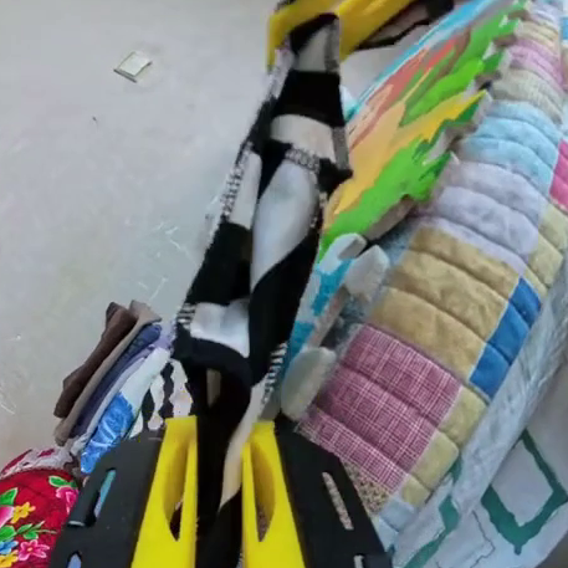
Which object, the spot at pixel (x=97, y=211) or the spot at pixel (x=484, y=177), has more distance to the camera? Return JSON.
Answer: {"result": "spot at pixel (x=97, y=211)"}
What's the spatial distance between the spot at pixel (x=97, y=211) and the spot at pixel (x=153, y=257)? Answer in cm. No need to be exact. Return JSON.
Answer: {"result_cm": 27}
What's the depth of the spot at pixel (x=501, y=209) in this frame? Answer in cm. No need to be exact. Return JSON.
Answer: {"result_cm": 25}
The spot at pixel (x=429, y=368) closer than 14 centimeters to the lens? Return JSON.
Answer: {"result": false}
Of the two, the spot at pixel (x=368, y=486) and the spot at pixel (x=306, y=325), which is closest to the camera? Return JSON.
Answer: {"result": "spot at pixel (x=368, y=486)"}
